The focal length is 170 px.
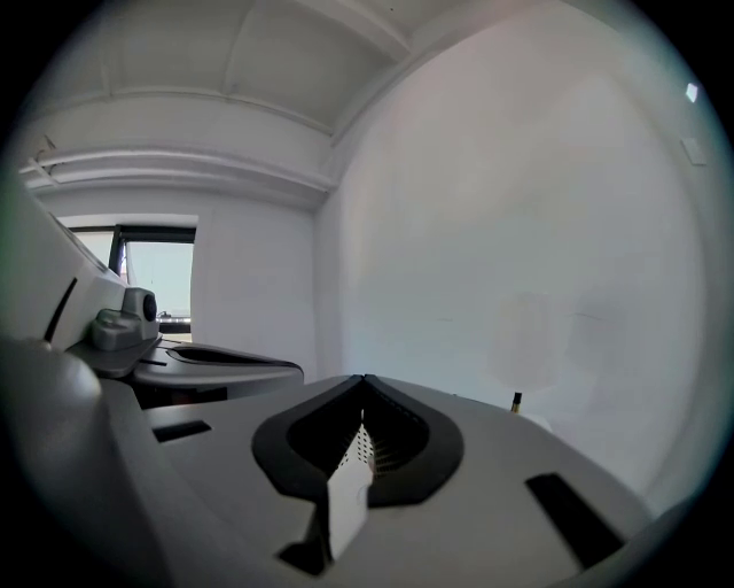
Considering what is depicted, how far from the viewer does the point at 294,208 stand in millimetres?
1524

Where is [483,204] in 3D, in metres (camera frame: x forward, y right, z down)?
(0.489, 0.392, -0.298)

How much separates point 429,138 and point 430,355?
0.97m

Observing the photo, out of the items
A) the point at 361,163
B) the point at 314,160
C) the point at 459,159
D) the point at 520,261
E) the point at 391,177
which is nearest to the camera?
the point at 520,261

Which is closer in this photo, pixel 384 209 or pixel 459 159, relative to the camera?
pixel 459 159

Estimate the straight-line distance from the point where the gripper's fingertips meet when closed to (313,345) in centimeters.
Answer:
162.5

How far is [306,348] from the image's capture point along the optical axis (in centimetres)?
154.2

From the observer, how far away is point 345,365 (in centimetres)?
115.8

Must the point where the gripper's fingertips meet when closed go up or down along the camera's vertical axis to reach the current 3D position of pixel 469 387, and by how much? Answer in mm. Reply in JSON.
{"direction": "down", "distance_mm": 287}

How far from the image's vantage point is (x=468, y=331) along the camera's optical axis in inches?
21.41

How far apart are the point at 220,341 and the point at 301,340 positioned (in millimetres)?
688

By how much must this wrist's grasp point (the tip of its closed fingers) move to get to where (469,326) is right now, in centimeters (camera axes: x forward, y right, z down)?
(43.6, 35.7, 6.4)

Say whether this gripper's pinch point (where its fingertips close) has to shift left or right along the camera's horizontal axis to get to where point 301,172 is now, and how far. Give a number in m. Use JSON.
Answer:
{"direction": "left", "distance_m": 0.490}

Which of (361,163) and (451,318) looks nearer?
(451,318)

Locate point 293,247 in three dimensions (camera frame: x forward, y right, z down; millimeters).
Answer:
(1518, -700, -423)

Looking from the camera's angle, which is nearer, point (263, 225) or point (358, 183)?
point (358, 183)

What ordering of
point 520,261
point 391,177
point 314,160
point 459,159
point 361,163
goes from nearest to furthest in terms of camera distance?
point 520,261, point 459,159, point 391,177, point 361,163, point 314,160

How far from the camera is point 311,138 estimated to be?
1564 mm

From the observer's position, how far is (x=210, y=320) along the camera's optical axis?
1072 millimetres

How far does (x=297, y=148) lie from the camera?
147.3 centimetres

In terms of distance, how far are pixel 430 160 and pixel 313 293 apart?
1.38m

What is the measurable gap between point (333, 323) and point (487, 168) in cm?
127.2

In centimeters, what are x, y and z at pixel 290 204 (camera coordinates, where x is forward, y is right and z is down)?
(147.3, -73.8, -83.9)

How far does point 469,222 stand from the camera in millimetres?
532

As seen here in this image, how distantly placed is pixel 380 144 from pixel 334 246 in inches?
30.21

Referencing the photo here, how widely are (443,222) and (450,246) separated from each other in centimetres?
10.3

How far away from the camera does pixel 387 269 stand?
2.787 feet
